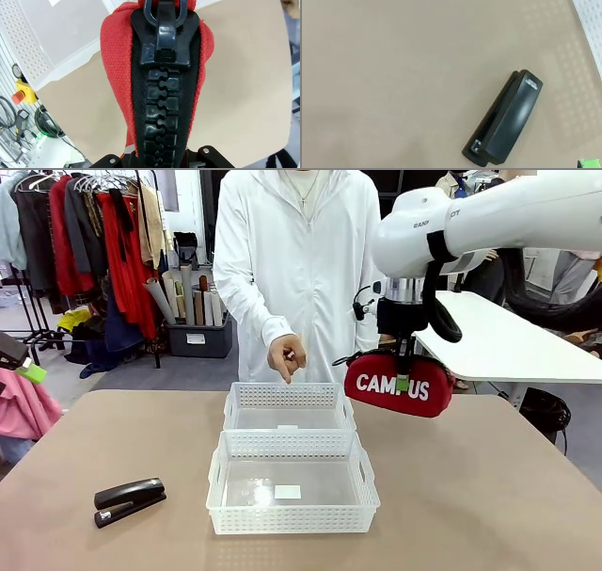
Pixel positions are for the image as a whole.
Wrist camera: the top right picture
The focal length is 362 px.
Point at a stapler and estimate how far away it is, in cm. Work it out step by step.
Pixel: (503, 119)
Edge pixels: (477, 164), (535, 76)
Size in the image = sqrt((535 - 477)^2 + (164 - 76)^2) = 105 px
Physical size: about 12.0 cm
Depth = focal length * physical size / size in the image = 362 * 12.0 / 105 = 41.4 cm
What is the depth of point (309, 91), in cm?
37.4
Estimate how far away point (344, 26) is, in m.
0.39
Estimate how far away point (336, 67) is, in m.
0.39
